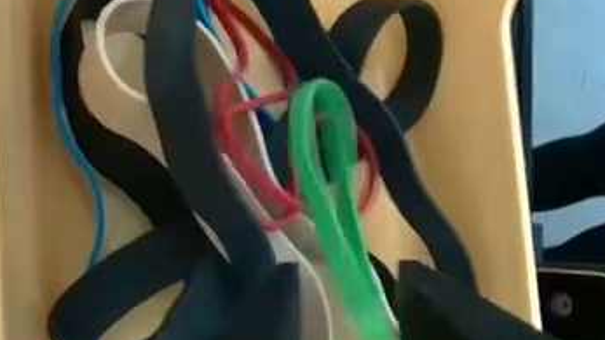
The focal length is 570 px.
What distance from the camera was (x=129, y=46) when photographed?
0.153 meters

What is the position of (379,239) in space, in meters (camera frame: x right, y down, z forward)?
(0.025, 0.023, 0.186)

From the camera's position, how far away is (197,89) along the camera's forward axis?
12.4 centimetres

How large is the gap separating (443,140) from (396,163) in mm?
27

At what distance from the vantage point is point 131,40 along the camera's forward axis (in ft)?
0.505

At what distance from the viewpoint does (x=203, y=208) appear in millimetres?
131

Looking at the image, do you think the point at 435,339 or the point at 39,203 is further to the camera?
the point at 39,203

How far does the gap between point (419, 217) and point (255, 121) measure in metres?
0.058

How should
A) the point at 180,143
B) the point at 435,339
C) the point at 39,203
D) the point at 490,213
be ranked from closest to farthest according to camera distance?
the point at 435,339, the point at 180,143, the point at 39,203, the point at 490,213

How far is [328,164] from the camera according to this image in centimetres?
15.7

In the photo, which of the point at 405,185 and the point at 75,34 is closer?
the point at 75,34

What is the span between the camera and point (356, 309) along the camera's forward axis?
0.149 m

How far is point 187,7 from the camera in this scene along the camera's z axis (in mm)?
127

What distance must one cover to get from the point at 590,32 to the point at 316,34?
1615mm

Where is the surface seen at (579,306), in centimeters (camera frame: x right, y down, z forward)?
(9.3, 4.6, 19.0)

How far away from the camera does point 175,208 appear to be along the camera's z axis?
14.9cm

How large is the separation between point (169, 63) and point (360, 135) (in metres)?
0.062
